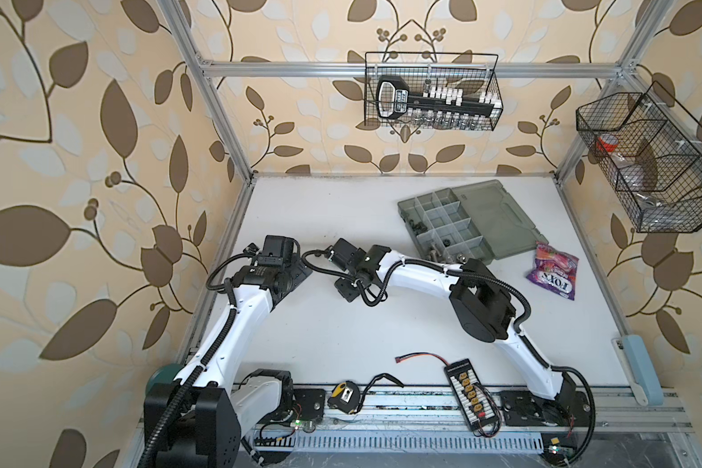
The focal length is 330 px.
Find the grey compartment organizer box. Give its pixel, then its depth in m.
(484, 217), 1.090 m
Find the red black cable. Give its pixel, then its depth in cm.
(402, 357), 82.7 cm
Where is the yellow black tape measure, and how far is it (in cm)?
(344, 391), 75.0 cm
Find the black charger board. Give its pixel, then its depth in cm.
(461, 374), 77.9 cm
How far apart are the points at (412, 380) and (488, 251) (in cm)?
42.4
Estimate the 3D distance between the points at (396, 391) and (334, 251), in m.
0.37
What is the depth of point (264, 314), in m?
0.56
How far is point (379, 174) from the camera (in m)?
1.27
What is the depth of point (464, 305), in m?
0.54
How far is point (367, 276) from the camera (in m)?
0.69
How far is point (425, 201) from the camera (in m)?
1.12
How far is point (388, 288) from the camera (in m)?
0.68
